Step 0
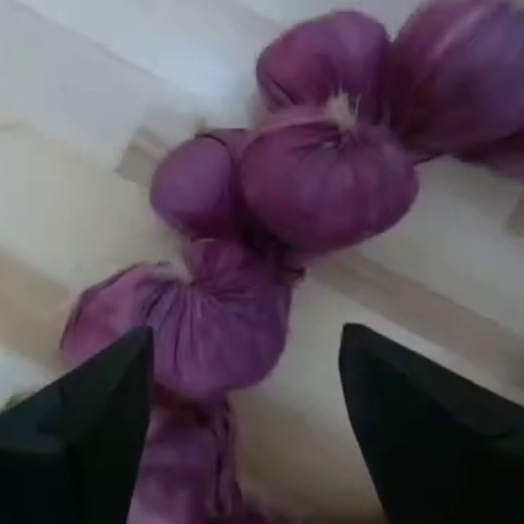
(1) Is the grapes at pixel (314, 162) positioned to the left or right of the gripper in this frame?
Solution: Right.
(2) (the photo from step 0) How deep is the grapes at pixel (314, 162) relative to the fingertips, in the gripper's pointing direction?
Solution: Around 3.7 cm.
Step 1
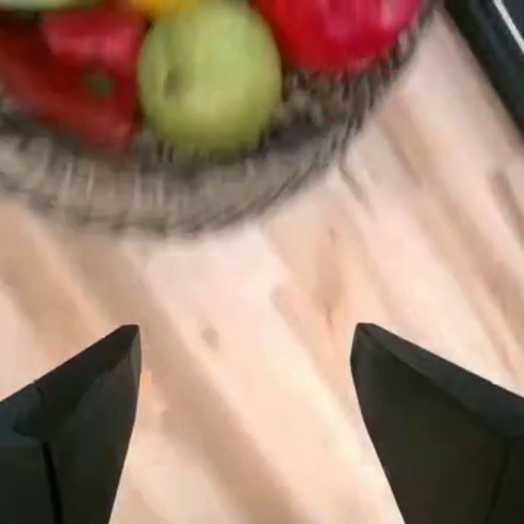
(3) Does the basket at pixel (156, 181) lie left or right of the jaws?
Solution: Left.
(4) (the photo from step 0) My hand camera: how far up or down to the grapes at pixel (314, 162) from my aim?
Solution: Up by 3.6 cm.
